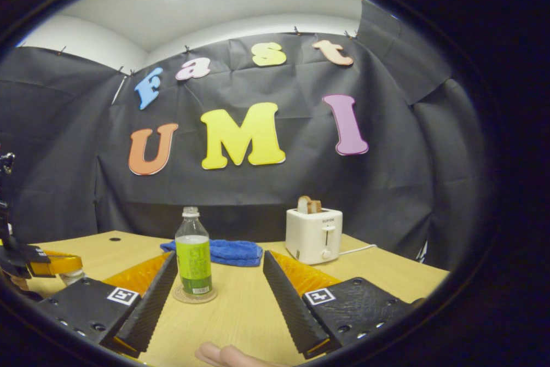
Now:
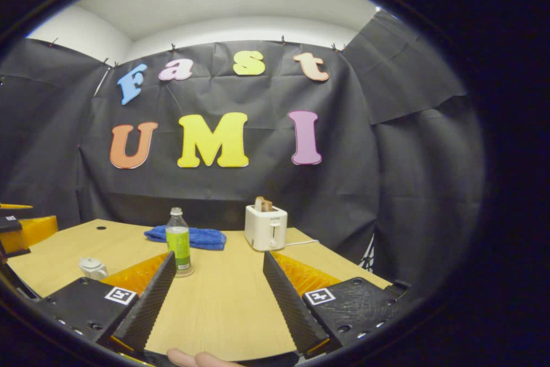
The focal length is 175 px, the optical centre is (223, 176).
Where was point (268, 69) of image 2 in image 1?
[290, 58]
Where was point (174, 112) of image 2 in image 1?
[195, 110]
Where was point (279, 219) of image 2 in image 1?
[334, 220]
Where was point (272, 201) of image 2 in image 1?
[320, 201]
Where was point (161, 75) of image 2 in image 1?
[178, 76]
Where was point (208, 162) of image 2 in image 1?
[237, 161]
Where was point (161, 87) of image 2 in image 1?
[179, 88]
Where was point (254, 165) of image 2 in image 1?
[292, 160]
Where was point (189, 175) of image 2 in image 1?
[216, 178]
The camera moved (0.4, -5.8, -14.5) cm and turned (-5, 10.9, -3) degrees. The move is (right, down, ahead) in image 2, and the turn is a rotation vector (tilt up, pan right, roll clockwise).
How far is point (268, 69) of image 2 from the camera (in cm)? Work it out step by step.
Match in image 1: (290, 58)
Lens distortion: too large to triangulate
Estimated depth ≈ 86.2 cm
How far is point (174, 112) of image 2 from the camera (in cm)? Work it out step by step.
Match in image 1: (195, 110)
Lens distortion: too large to triangulate
Estimated depth ≈ 92.0 cm
